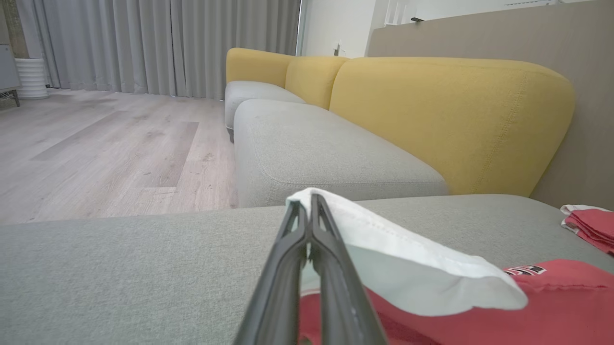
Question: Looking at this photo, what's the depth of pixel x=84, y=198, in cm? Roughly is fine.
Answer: 87 centimetres.

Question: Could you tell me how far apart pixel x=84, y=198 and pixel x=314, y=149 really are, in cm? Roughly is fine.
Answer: 93 centimetres.

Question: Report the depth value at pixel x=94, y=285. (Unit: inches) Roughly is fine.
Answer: 7 inches.

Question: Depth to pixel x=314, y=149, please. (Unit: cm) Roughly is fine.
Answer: 63 centimetres.

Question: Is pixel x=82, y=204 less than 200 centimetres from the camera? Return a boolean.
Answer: True

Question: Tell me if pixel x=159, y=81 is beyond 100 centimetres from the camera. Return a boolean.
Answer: True

